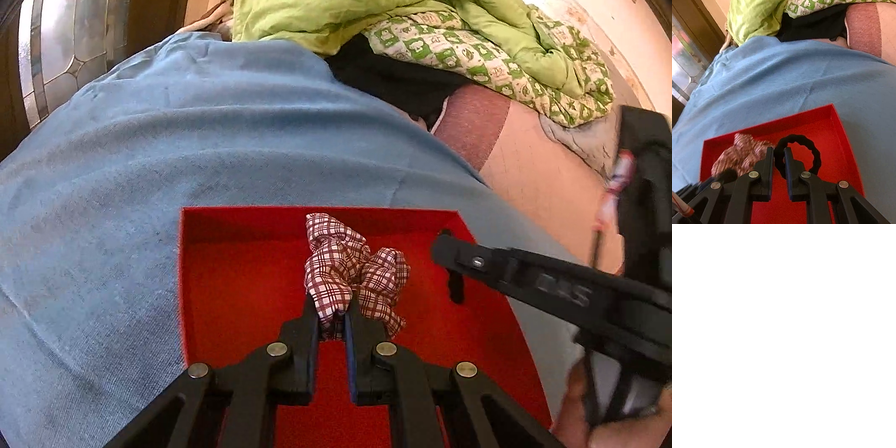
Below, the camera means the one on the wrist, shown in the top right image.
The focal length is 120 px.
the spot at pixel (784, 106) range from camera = 23.0 cm
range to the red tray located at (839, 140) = 16.2 cm
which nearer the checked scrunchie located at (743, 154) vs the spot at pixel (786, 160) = the spot at pixel (786, 160)
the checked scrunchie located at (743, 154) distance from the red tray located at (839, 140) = 13.6 cm
